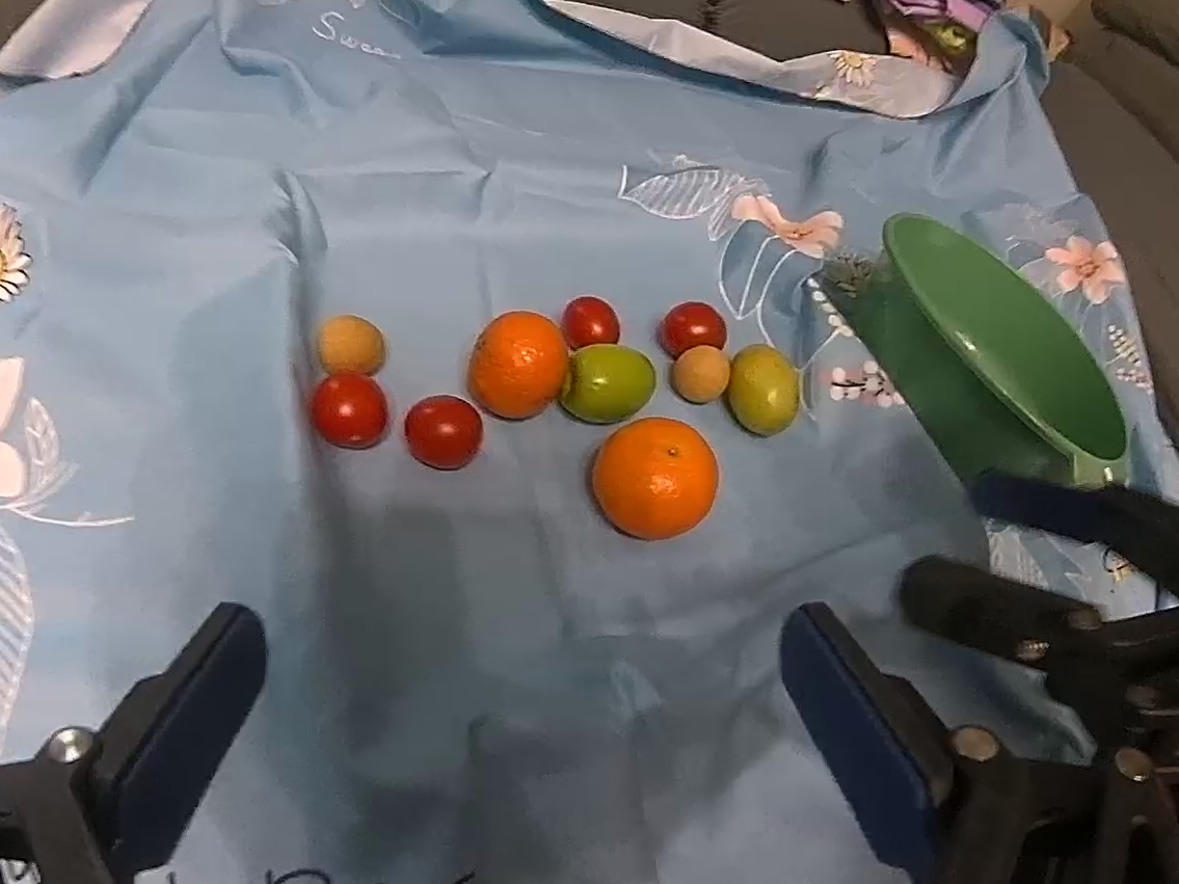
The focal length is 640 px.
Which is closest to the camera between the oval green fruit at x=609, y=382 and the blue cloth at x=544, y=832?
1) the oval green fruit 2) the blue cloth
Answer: 2) the blue cloth
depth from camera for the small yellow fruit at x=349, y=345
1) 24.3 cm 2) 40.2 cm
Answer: 1) 24.3 cm
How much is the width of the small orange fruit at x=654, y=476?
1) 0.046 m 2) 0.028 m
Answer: 1) 0.046 m
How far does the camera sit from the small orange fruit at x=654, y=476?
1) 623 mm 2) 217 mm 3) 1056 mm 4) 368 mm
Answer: 2) 217 mm
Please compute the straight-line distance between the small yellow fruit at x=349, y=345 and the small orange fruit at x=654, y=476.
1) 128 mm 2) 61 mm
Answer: 1) 128 mm
